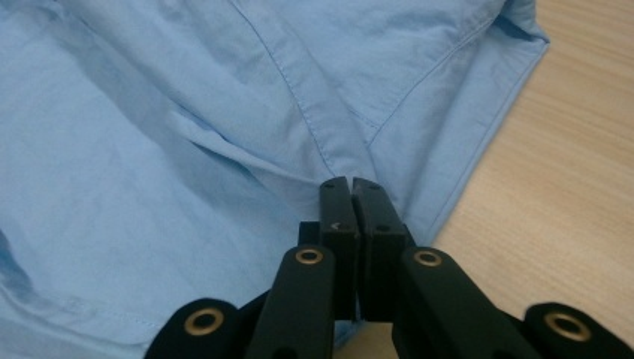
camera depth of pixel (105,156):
0.14 m
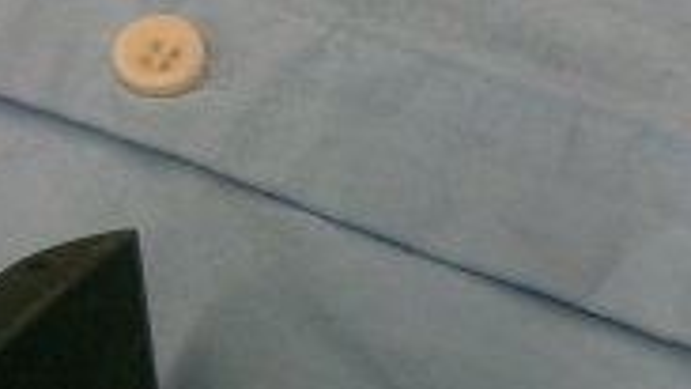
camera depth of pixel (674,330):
0.10 m
